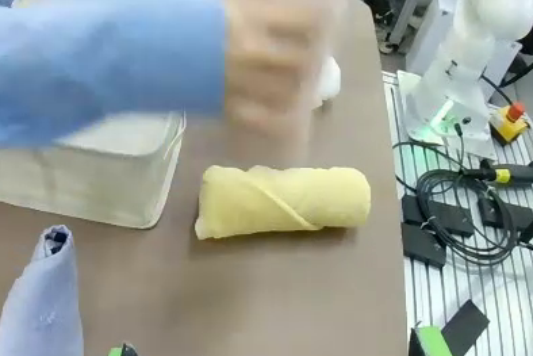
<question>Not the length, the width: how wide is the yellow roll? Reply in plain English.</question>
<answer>About 73 mm.</answer>
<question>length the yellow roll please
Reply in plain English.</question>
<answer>close to 215 mm</answer>
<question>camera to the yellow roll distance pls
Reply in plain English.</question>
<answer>573 mm or so.</answer>
